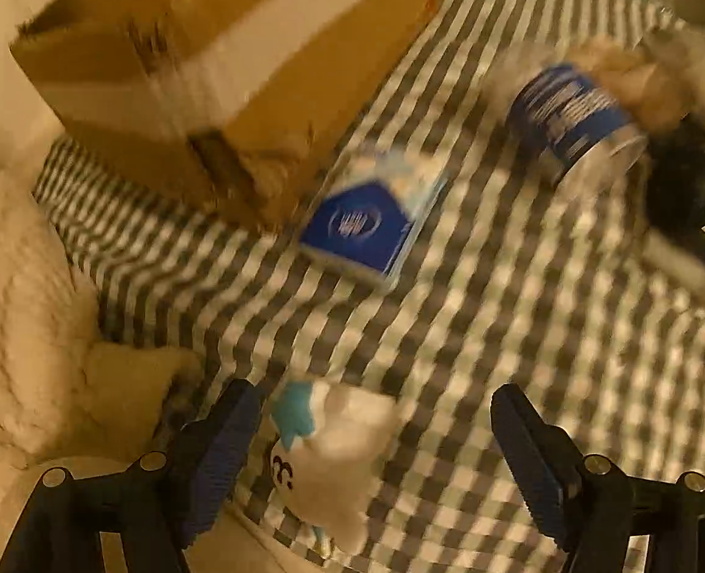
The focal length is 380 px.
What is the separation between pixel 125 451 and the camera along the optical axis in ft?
0.521

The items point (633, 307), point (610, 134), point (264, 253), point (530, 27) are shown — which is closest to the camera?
point (610, 134)

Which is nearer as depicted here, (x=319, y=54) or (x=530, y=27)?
(x=319, y=54)

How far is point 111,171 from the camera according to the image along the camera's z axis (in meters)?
0.273

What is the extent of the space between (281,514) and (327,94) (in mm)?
227

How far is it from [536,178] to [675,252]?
96mm

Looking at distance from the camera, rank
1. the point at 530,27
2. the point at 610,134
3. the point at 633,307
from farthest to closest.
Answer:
1. the point at 530,27
2. the point at 633,307
3. the point at 610,134

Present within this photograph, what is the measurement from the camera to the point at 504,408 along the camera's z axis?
0.320 feet

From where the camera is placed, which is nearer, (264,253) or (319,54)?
(319,54)

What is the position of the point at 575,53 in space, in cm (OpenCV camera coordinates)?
(14.6, -15.7, 18.4)

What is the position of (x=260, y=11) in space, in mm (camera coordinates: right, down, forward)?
(-41, -115, 125)

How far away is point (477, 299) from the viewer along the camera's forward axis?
186mm

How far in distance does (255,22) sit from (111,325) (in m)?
0.201

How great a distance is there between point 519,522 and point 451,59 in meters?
0.311

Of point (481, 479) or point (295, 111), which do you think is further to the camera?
point (295, 111)

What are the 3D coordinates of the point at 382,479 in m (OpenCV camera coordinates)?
(0.013, 0.089, 0.157)

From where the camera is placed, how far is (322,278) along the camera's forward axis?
0.205 metres

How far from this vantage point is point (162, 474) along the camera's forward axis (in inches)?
2.80

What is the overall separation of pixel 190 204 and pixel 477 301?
0.191 m

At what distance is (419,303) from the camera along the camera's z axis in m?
0.192

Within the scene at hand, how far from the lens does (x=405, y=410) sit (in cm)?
17.0

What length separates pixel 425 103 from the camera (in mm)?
239

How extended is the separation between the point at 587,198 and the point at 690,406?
13.7 centimetres
